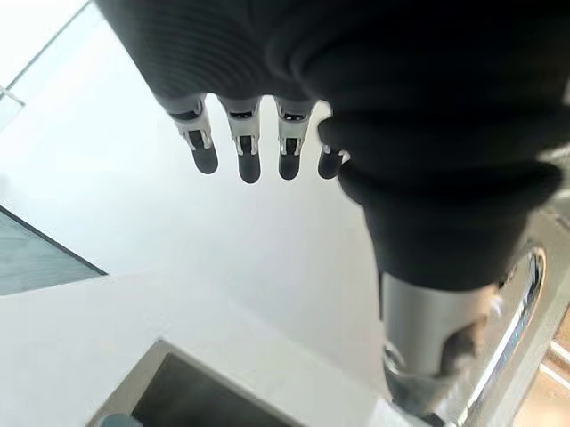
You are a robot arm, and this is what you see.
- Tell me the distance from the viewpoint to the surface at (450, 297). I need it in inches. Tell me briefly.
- About 3.5 inches.
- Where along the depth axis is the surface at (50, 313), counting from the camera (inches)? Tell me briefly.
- 12.8 inches.
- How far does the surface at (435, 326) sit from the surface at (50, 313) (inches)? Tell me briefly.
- Close to 16.0 inches.
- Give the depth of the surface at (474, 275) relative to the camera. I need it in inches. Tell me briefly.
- I'd estimate 3.2 inches.
